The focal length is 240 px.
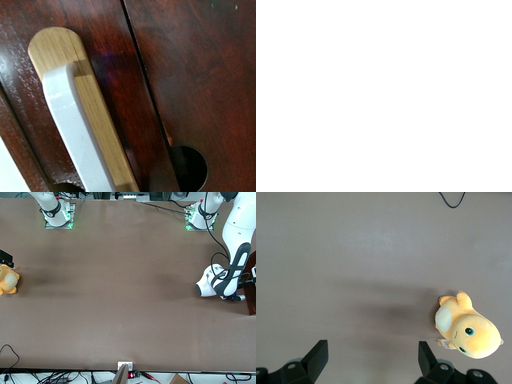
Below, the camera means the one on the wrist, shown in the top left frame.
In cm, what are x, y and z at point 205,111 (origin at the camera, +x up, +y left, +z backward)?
(-1.0, -4.8, -14.6)

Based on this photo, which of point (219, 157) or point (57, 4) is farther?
point (219, 157)

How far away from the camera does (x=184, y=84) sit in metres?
0.141

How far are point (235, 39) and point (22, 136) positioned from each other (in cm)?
13.8

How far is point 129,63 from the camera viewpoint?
0.138 m

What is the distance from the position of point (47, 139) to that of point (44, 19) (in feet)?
0.227

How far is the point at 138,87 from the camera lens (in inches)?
5.55

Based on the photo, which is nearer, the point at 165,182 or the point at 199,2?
the point at 199,2

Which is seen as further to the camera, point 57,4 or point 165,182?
point 165,182

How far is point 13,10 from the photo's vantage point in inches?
5.18

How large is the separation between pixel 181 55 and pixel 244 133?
6.6cm

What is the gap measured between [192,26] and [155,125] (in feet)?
0.199

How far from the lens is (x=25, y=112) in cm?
14.5

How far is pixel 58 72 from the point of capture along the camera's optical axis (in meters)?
0.116

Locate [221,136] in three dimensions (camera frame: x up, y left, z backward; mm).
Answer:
(-26, -60, -150)

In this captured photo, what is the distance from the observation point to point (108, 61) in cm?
13.8

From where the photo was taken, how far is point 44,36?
13.2 cm

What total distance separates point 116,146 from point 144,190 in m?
0.042

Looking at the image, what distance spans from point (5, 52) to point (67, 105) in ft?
0.182

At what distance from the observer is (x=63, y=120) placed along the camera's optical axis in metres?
0.112

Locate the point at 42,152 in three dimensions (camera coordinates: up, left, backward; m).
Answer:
(-0.036, 0.054, -0.150)
